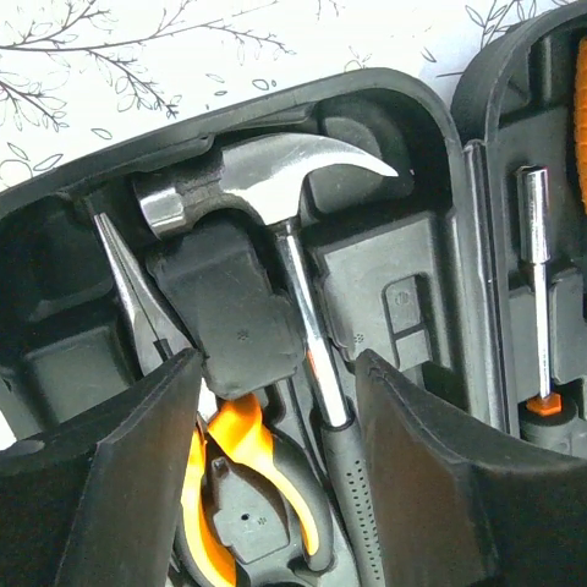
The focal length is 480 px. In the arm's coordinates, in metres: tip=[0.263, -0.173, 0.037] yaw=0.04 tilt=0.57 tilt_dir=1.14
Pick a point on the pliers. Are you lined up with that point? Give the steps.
Pliers: at (234, 427)
Going straight down, the gripper lands at: (273, 355)
Gap right in the image: about -0.014 m
Gap up in the image: about -0.025 m
Image right, in the arm's axes = (cos(yaw), sin(yaw)) = (cos(0.04), sin(0.04)) = (0.999, 0.040)
Image up, in the arm's axes = (-sin(yaw), cos(yaw)) = (-0.040, 0.999)
Move = gap right * image right + gap up * image up = -0.014 * (0.999, 0.040) + (-0.025) * (-0.040, 0.999) = (-0.013, -0.026) m
Target = tip + move = (0.263, -0.173) + (-0.013, -0.026) = (0.250, -0.199) m
Distance to move = sqrt((-0.013)^2 + (-0.026)^2) = 0.029 m
Lined up (within 0.02 m)? 0.029 >= 0.02, so no
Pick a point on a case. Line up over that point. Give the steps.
Case: at (422, 286)
Going straight down, the gripper lands at: (273, 355)
Gap right in the image: about 0.051 m
Gap up in the image: about 0.019 m
Image right, in the arm's axes = (cos(yaw), sin(yaw)) = (cos(0.04), sin(0.04)) = (0.999, 0.040)
Image up, in the arm's axes = (-sin(yaw), cos(yaw)) = (-0.040, 0.999)
Move = gap right * image right + gap up * image up = 0.051 * (0.999, 0.040) + 0.019 * (-0.040, 0.999) = (0.050, 0.021) m
Target = tip + move = (0.263, -0.173) + (0.050, 0.021) = (0.313, -0.152) m
Distance to move = sqrt(0.050^2 + 0.021^2) = 0.054 m
Lined up before the move (within 0.02 m)? 0.054 >= 0.02, so no
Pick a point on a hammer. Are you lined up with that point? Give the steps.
Hammer: at (256, 177)
Going straight down, the gripper lands at: (273, 355)
Gap right in the image: about -0.004 m
Gap up in the image: about 0.055 m
Image right, in the arm's axes = (cos(yaw), sin(yaw)) = (cos(0.04), sin(0.04)) = (0.999, 0.040)
Image up, in the arm's axes = (-sin(yaw), cos(yaw)) = (-0.040, 0.999)
Move = gap right * image right + gap up * image up = -0.004 * (0.999, 0.040) + 0.055 * (-0.040, 0.999) = (-0.006, 0.055) m
Target = tip + move = (0.263, -0.173) + (-0.006, 0.055) = (0.257, -0.118) m
Distance to move = sqrt((-0.006)^2 + 0.055^2) = 0.055 m
Lined up (within 0.02 m)? 0.055 >= 0.02, so no
